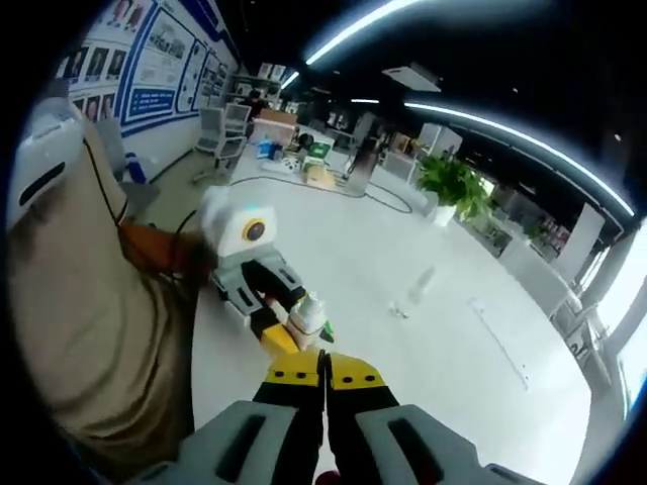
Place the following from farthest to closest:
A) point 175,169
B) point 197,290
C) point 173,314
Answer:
point 175,169 > point 197,290 > point 173,314

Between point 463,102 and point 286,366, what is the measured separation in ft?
15.140

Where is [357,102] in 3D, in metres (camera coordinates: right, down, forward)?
(0.642, -3.699, 4.464)

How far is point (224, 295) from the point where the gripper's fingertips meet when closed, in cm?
13.5

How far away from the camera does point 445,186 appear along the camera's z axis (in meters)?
0.765

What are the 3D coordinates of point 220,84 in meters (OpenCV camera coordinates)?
(-2.294, -3.416, 2.999)

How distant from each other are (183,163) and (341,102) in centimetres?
402.2

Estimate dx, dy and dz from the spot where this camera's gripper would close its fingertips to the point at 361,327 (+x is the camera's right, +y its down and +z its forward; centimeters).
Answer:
(3.2, 6.0, 17.2)

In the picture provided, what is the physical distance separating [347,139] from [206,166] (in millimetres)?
3672

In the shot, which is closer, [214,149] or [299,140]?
[299,140]

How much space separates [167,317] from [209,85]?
4359mm

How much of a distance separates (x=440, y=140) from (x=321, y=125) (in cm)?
302.5

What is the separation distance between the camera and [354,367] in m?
0.087

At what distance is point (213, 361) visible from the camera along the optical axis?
0.183m

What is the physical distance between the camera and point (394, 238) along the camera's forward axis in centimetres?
60.5

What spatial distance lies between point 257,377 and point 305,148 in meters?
0.859

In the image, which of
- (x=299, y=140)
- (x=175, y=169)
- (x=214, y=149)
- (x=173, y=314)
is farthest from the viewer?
(x=175, y=169)

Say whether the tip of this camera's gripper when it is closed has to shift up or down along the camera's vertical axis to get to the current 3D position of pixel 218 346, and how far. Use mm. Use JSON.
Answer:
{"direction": "down", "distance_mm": 54}

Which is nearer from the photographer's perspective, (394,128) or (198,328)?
(198,328)

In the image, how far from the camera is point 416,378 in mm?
245

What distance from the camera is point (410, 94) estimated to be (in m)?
3.680

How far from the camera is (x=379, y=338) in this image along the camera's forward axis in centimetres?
29.0

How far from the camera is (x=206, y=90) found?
2548 millimetres

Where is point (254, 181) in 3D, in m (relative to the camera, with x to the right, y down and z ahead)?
(-0.243, -0.214, 0.620)

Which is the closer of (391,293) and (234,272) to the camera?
(234,272)

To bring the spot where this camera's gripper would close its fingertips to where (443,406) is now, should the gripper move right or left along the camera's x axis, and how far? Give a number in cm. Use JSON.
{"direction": "right", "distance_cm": 14.4}

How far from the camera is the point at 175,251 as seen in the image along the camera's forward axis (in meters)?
0.261
